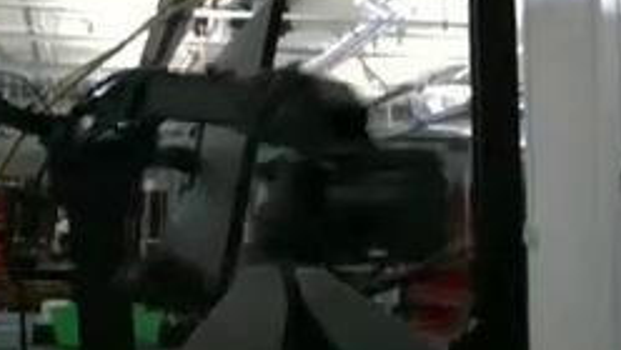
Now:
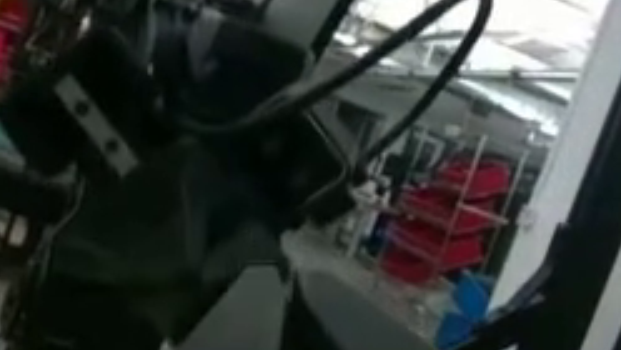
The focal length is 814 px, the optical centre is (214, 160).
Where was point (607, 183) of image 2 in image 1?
[496, 211]
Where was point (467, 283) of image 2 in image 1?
hidden
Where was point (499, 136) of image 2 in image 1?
hidden
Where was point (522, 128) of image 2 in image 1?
hidden
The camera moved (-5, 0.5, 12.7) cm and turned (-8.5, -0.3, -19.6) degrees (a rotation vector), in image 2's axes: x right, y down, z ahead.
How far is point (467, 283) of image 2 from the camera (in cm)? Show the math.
Same point in image 1: hidden, so can't triangulate
Depth by eye: about 477.2 cm
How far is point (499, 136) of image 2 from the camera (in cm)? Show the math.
Same point in image 1: hidden, so can't triangulate
Depth by eye: about 500.3 cm
